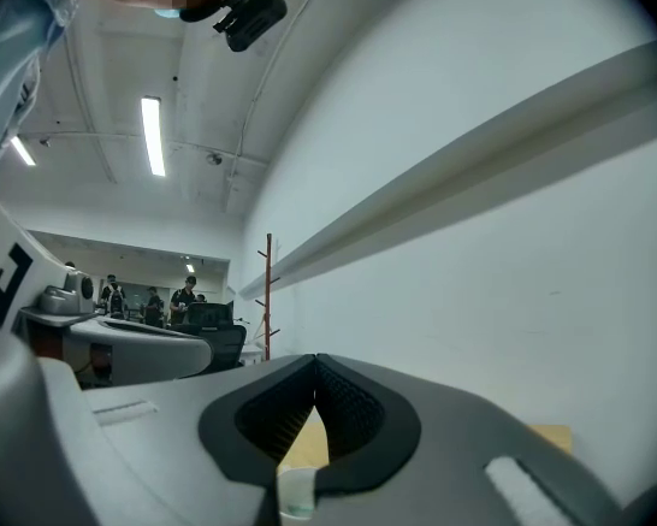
far object the point at (225, 216) vs the point at (368, 157) - The point at (225, 216)
far object the point at (242, 119) vs the point at (184, 159) - The point at (184, 159)
far object the point at (215, 205) vs the point at (249, 130) - The point at (215, 205)
camera depth of the point at (188, 146) - 1.63 meters
Euclidean distance the point at (249, 130) to the point at (215, 205) - 1.92 meters
distance the point at (242, 119) to the point at (225, 216) - 1.94 meters
